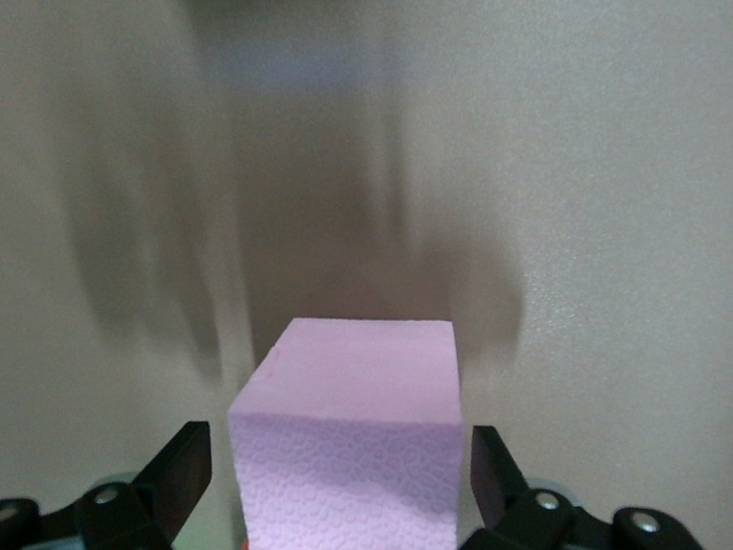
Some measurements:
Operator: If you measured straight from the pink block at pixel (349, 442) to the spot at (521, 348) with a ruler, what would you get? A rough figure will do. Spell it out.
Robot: Eight centimetres
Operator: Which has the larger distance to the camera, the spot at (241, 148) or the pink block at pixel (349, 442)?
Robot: The spot at (241, 148)
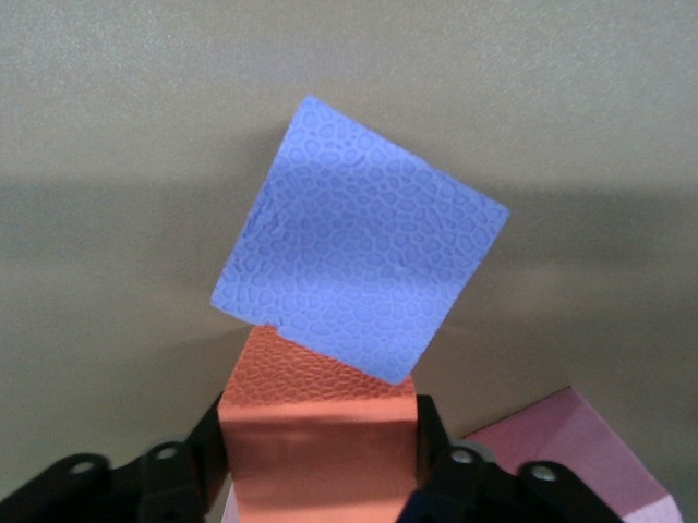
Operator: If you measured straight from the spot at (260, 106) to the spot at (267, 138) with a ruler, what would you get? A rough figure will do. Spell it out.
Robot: One centimetre
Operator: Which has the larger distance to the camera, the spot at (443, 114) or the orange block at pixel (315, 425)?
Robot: The spot at (443, 114)
